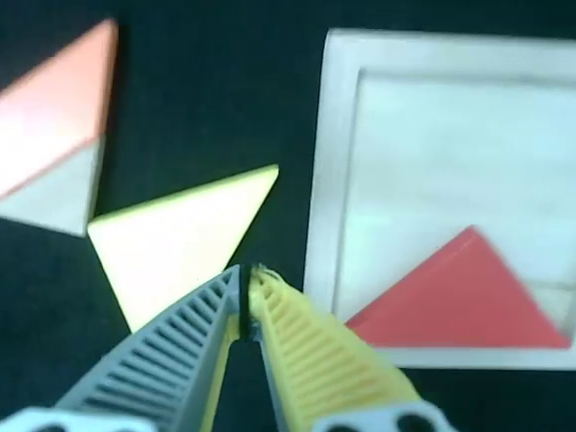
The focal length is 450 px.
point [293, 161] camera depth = 15.0 cm
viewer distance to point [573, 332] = 17.6 cm
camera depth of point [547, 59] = 14.0 cm
